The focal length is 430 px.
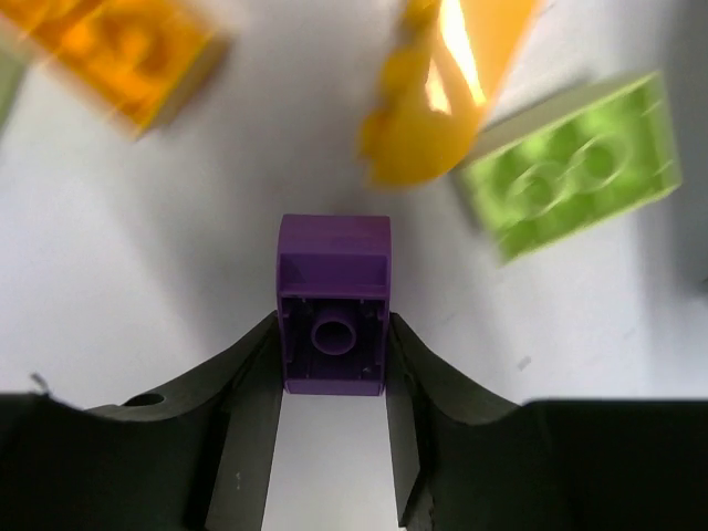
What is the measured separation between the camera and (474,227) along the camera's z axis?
143 mm

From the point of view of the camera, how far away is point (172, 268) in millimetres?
151

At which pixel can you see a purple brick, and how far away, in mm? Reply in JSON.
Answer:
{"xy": [332, 321], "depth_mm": 125}

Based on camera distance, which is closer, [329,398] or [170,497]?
[170,497]

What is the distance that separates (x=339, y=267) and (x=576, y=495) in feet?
0.307

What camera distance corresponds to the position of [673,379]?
175mm

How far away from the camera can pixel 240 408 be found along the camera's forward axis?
83 mm

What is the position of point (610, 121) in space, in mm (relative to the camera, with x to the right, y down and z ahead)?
(63, -37, 106)

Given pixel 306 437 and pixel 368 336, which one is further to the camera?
pixel 306 437

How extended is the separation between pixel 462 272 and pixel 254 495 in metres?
0.095

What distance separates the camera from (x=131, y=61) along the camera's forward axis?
101 millimetres

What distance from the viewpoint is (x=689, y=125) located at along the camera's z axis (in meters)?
0.127

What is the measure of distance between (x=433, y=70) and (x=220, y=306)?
0.109m

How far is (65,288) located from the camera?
15.4cm

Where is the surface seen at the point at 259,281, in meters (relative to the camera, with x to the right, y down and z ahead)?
(-0.033, 0.003, 0.153)

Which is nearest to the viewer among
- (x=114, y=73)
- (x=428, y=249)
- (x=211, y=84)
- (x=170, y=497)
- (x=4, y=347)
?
(x=170, y=497)

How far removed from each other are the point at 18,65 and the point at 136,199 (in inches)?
1.75

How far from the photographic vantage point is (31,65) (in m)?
0.119
